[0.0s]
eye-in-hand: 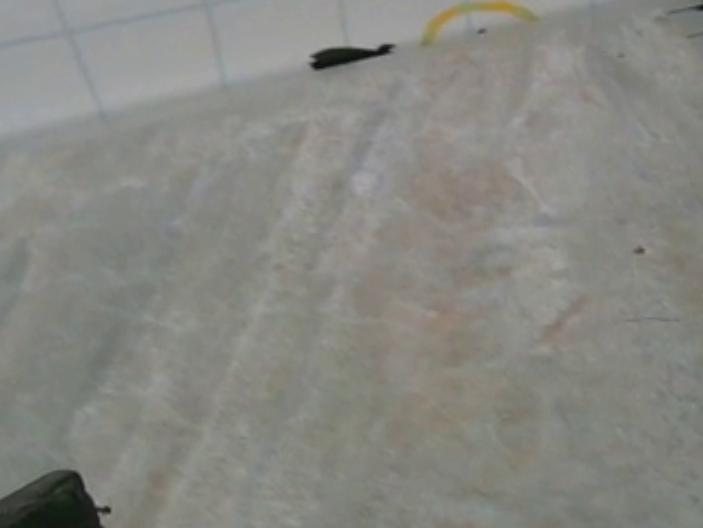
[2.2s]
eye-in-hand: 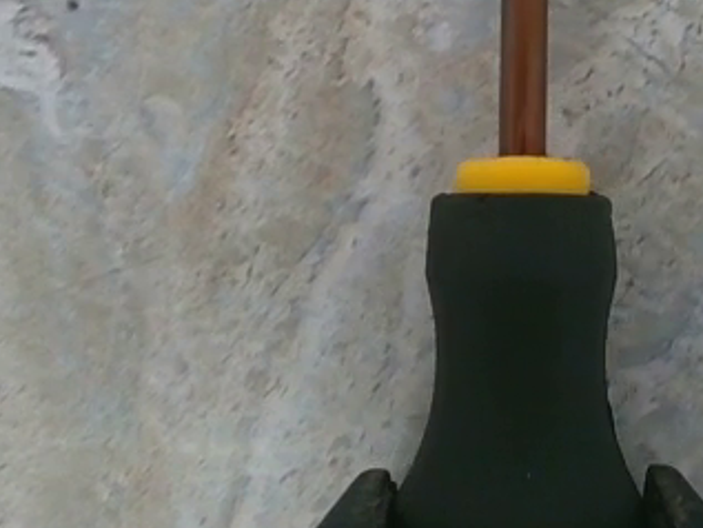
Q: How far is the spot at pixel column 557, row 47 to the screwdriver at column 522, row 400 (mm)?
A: About 39 mm.
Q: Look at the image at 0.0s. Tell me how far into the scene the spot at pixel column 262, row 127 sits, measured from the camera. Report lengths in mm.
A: Approximately 455 mm.
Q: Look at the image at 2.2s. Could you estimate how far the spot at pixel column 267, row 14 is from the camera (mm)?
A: That's 101 mm.
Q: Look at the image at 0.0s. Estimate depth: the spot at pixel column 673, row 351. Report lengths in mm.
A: The camera is 307 mm from the spot at pixel column 673, row 351.
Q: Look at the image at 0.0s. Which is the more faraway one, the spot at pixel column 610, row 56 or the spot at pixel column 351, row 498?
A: The spot at pixel column 610, row 56 is the more distant one.
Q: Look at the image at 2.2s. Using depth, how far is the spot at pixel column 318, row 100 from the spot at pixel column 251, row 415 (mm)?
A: Roughly 38 mm.
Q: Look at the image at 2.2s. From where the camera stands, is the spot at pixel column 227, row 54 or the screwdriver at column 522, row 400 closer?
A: I'd say the screwdriver at column 522, row 400.
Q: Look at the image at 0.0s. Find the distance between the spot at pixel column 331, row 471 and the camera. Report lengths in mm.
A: It's about 304 mm away.
